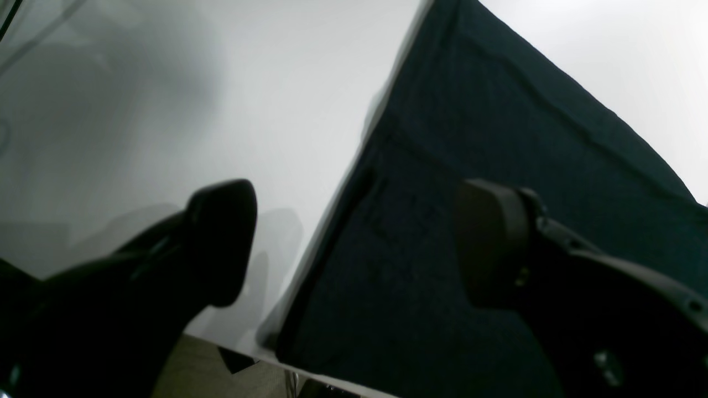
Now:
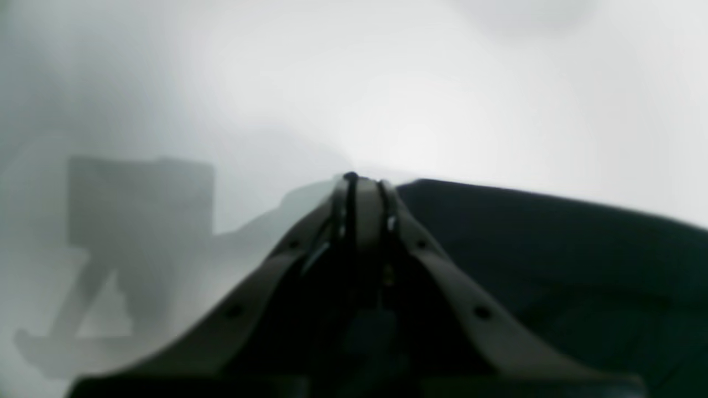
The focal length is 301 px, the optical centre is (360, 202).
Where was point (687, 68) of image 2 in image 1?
[613, 38]
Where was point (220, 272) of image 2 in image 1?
[405, 35]
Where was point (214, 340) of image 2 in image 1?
on the gripper
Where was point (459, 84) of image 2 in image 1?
[525, 0]
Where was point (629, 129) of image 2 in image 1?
[588, 53]
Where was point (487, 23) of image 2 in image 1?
out of view
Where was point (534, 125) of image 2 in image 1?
[550, 31]
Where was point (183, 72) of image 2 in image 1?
out of view
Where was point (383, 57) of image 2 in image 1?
out of view
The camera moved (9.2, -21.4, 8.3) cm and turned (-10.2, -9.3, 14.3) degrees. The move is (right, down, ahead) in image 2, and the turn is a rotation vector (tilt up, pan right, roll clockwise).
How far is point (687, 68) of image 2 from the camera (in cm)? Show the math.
Match in image 1: (613, 38)
Lens distortion: too large to triangulate
Estimated depth ≈ 13.6 cm
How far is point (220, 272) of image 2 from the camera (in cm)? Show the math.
Match in image 1: (405, 35)
Lens distortion: small
With the camera's turn undone = (405, 35) rotated by (10.2, 9.3, -14.3) degrees = (408, -64)
Disparity in y = -64 - 272 = -336 px
Pixels from centre = -64 - 202 = -266 px
Depth = (focal length × move down - pixels from centre × move ahead) / disparity = (301 × (-21.4) - (-266) × 8.3) / (-336) = (-6441.4 - (-2207.8)) / (-336) = -4233.6 / (-336) = 12.6 cm
